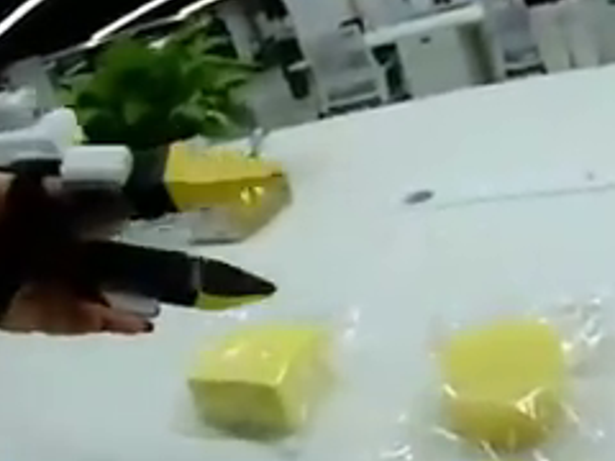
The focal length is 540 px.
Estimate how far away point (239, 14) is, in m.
5.225
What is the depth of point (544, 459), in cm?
24.2
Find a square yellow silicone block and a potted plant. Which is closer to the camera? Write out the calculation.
Square yellow silicone block: at (260, 377), depth ~ 35.6 cm
Potted plant: at (165, 93), depth ~ 85.2 cm
Comparison: 35.6 < 85.2
Answer: square yellow silicone block
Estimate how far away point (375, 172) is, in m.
0.791
